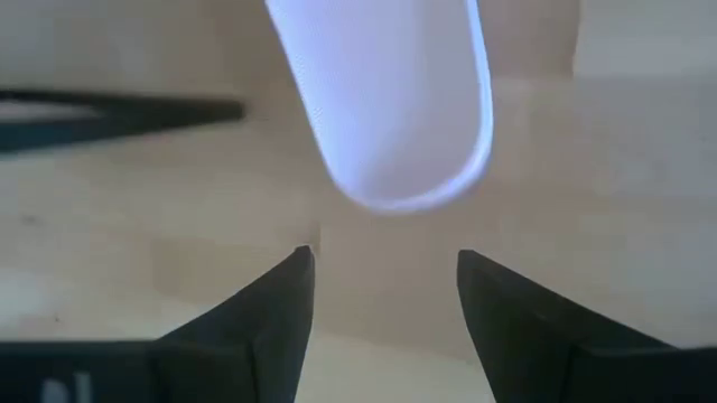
Is it point (282, 373) or point (604, 227) that's closer to the camera? Answer: Point (282, 373)
How far does point (140, 209) sit from point (29, 169), in mm? Answer: 114 millimeters
Point (569, 197) to point (282, 373), how far, in mm? Answer: 143 millimeters
Say whether point (29, 169) is located less than 600 millimeters from the camera that shot this. True or false? Answer: True
which of point (324, 302) and point (569, 197) does the camera see from farther away Answer: Point (324, 302)
